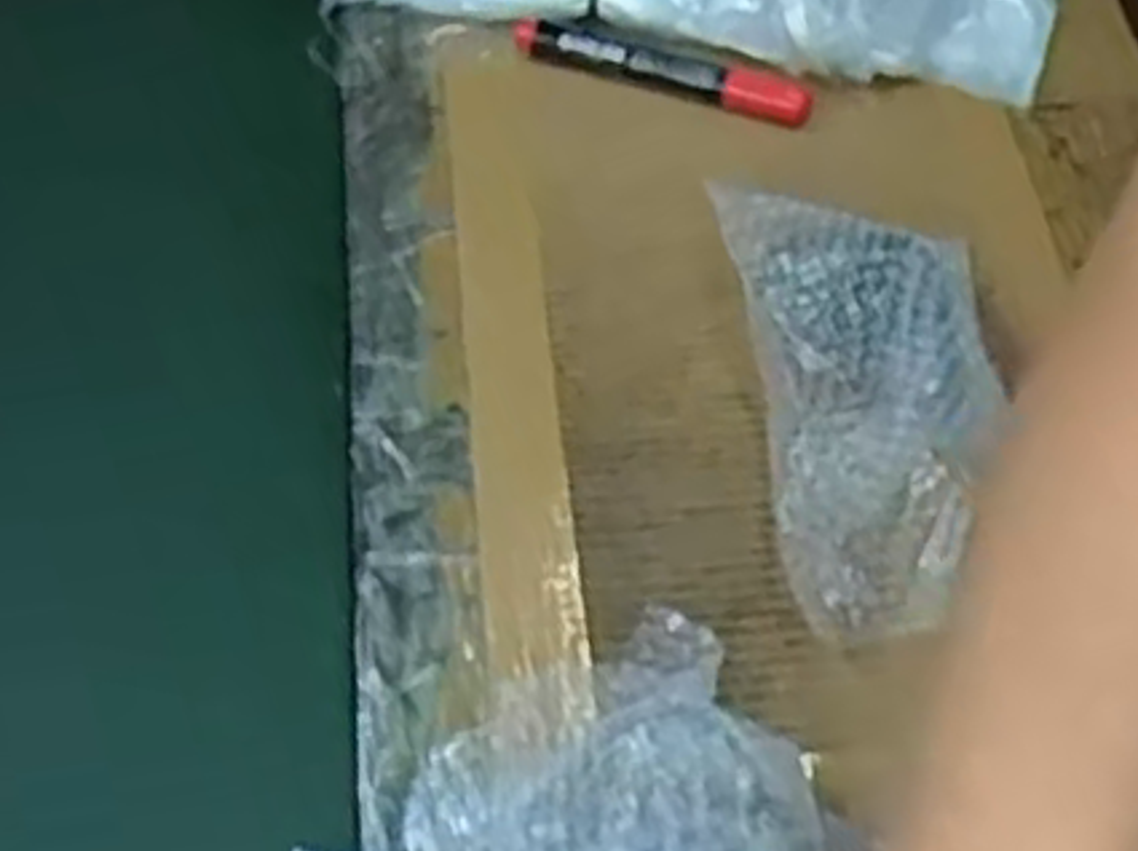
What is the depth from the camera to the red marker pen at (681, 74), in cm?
70.6
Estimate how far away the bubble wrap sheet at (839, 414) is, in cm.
57.4
